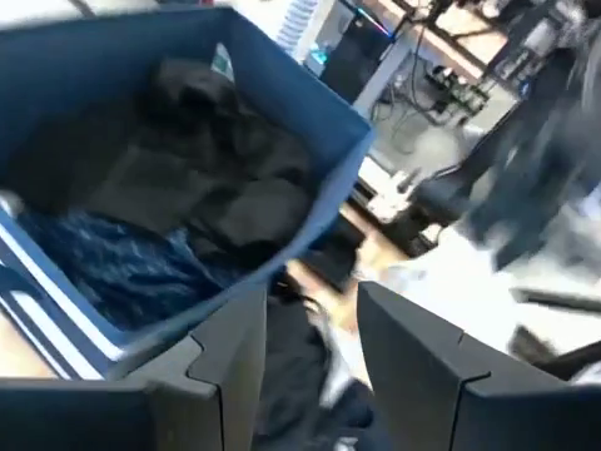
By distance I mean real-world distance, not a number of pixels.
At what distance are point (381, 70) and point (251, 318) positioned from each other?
2.364 metres

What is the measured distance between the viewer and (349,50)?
240.3 centimetres

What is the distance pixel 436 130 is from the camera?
3.157m

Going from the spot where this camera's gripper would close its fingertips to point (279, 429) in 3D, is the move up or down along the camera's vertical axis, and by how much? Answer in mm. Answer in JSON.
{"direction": "down", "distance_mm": 176}

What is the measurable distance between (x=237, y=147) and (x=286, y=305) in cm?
18.0

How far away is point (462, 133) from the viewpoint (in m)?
3.342

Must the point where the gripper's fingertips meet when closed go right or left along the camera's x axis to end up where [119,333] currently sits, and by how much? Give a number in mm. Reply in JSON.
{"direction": "left", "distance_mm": 105}

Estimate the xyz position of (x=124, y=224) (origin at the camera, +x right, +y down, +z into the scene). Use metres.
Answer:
(-0.153, -0.001, 0.342)

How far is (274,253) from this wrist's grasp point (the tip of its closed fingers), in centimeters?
27.8

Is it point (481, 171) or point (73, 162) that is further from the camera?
point (481, 171)

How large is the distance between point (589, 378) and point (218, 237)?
2.303 feet

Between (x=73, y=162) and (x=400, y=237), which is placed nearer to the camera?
(x=73, y=162)

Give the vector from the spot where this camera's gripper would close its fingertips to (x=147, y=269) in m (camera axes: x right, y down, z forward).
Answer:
(-0.127, 0.016, 0.211)

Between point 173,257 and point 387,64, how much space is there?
84.28 inches

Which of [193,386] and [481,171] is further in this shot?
[481,171]

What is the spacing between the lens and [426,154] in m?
2.862

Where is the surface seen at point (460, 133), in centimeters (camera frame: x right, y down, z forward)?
(126.0, -73.1, 331.9)

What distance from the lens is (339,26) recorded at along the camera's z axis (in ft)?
7.867

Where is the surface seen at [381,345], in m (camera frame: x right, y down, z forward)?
(0.017, 0.025, 0.087)

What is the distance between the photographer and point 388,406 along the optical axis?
85 millimetres

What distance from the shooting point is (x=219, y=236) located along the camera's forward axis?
37.3 centimetres

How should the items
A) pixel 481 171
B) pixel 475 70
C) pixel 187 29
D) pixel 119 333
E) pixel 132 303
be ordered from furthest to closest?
1. pixel 475 70
2. pixel 481 171
3. pixel 187 29
4. pixel 132 303
5. pixel 119 333

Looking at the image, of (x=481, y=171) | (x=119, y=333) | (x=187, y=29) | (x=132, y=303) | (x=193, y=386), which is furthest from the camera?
(x=481, y=171)

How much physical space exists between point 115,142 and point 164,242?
140 mm

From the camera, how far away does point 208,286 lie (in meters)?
0.343

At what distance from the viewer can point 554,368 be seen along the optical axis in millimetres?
756

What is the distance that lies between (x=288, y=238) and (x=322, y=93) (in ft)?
0.553
